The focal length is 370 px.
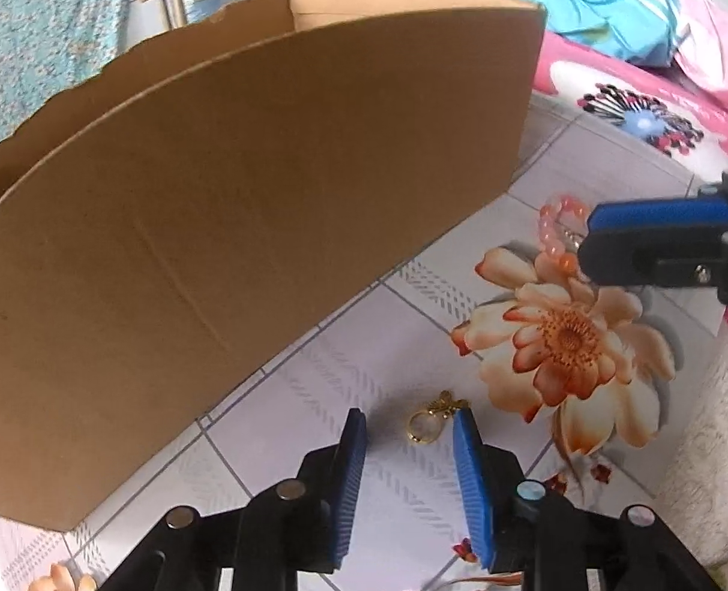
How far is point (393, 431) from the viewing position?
12.6 centimetres

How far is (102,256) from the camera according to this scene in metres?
0.07

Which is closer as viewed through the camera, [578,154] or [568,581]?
[568,581]

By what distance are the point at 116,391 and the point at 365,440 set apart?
0.283 feet

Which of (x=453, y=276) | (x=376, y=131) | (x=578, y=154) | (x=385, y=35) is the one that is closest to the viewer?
(x=385, y=35)

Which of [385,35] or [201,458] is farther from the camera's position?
[201,458]

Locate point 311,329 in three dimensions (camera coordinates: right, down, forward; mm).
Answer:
(-22, 14, 155)

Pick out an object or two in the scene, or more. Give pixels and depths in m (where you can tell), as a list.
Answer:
- floral tablecloth [404,530]: 0.104 m
- small gold clasp charm [430,423]: 0.126 m
- bracelet [554,233]

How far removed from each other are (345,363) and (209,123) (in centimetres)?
10.2

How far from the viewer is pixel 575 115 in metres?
0.23

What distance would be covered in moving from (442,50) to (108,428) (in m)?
0.16

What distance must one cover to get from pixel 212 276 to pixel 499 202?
161 mm

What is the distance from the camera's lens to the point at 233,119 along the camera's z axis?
0.07 meters

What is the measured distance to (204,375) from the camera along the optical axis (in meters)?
0.12

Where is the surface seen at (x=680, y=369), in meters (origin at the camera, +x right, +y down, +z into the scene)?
(0.147, 0.031, 0.123)

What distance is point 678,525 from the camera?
0.271ft

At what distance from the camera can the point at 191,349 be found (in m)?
0.11

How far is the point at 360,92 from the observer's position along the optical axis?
92mm
